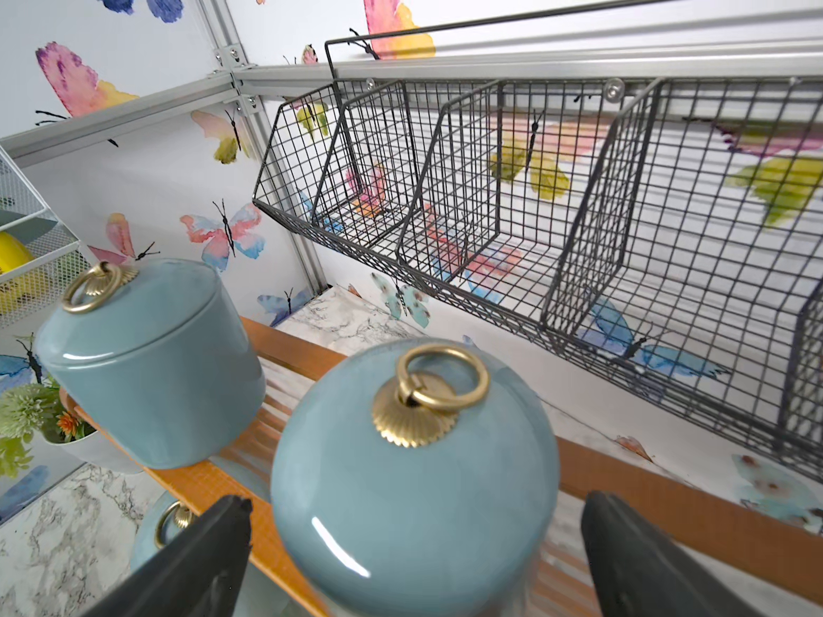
Q: How far left/right must the TCP travel to sit in line with the blue-grey canister at [142, 344] (m)? Roughly is fine.
A: Left: 0.11 meters.
Q: In the direction the gripper is pointing, how far off is the blue-grey canister at [142, 344] (m)? Roughly is fine.
A: 0.06 meters.
